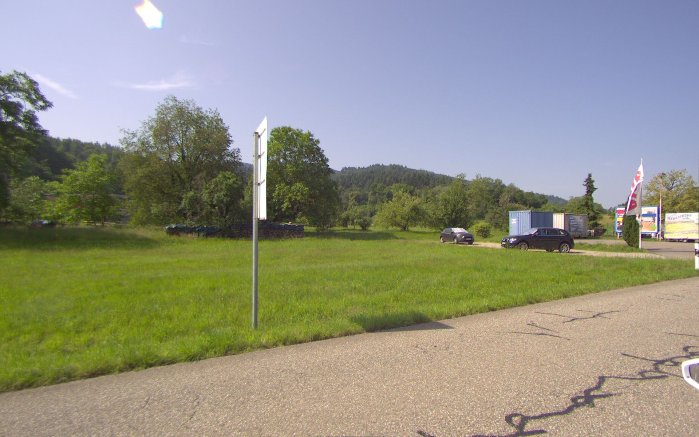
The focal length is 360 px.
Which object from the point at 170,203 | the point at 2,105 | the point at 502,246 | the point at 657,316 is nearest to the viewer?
the point at 657,316

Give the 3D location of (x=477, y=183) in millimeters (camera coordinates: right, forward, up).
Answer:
(20039, 57446, 5760)

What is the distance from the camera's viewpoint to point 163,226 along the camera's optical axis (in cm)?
3248

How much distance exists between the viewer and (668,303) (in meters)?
7.19

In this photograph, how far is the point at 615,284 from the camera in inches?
376

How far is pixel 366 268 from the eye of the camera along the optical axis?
12.9 metres

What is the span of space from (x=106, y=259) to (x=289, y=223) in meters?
22.5

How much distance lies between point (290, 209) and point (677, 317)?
38.9 metres

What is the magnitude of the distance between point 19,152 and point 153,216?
38.1 ft

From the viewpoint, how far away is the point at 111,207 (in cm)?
3851

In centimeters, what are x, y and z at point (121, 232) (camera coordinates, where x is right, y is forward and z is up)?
(-1934, 3003, -93)

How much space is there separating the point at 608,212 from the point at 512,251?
3004cm

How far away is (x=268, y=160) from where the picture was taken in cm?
4024

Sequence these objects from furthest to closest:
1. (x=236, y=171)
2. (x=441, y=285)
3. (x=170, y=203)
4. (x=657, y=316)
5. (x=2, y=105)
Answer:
(x=236, y=171) → (x=170, y=203) → (x=2, y=105) → (x=441, y=285) → (x=657, y=316)

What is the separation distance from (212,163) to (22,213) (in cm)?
1917

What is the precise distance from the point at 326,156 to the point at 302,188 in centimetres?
526

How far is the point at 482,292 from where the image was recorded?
10.0 m

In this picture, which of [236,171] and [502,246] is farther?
[236,171]

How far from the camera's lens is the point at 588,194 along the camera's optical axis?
49.0 m

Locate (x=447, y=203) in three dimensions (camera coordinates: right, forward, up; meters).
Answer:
(14.99, 56.27, 2.62)

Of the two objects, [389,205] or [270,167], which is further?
[389,205]

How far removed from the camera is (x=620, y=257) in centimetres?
1549
